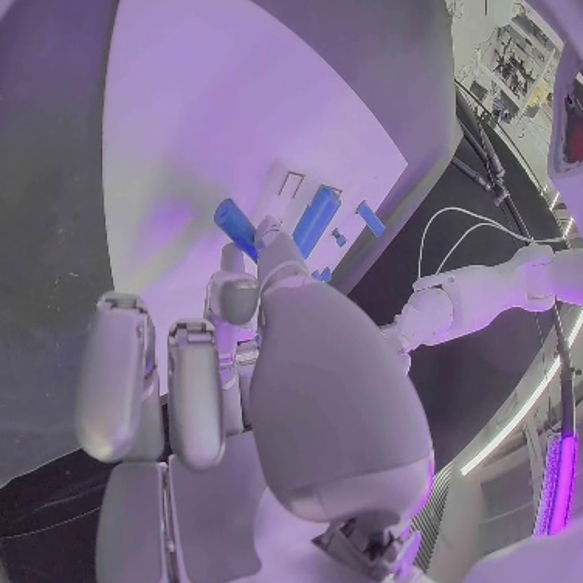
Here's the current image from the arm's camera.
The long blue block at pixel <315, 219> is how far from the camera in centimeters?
17.9cm
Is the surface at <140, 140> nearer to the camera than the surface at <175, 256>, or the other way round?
the surface at <140, 140>
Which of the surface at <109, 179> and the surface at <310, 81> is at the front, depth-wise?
the surface at <109, 179>
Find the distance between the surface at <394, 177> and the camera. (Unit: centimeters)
30.6cm
